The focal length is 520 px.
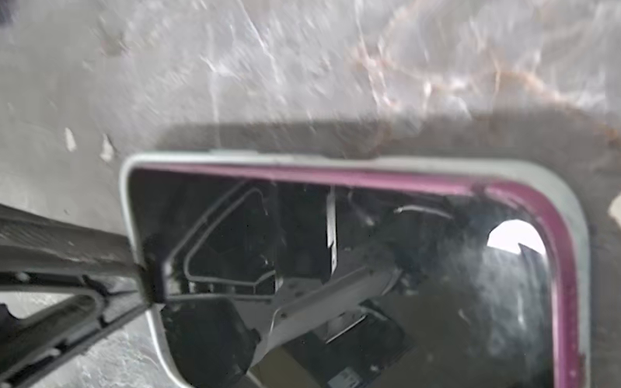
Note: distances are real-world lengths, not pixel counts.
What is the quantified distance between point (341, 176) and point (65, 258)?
108mm

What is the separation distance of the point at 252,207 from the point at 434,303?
5.7cm

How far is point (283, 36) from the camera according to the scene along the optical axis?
13.8 cm

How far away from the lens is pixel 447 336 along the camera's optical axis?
3.93 inches

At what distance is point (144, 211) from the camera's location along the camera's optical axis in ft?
0.609

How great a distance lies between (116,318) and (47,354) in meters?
0.023

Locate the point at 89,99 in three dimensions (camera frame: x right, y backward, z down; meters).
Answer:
(-0.077, -0.223, -0.032)

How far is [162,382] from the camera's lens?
0.228 m

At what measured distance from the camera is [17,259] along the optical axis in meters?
0.180

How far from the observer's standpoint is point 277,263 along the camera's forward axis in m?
0.137

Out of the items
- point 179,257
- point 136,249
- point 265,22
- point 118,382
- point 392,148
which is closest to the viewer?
point 392,148

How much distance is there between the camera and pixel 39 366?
0.192 meters

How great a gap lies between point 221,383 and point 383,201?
0.303 ft

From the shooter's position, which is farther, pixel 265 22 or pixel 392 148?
pixel 265 22

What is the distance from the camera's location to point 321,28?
0.420ft

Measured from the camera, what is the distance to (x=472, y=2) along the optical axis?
0.098 meters

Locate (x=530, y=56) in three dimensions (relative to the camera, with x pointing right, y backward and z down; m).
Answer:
(0.040, -0.090, -0.024)

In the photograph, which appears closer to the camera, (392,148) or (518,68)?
(518,68)

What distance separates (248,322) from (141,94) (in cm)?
8.5

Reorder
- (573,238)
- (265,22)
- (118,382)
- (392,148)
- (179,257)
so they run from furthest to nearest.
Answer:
1. (118,382)
2. (179,257)
3. (265,22)
4. (392,148)
5. (573,238)

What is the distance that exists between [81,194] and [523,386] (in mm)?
203

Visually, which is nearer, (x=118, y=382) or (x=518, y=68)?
(x=518, y=68)

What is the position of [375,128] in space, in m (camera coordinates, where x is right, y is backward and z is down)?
(0.016, -0.121, -0.014)
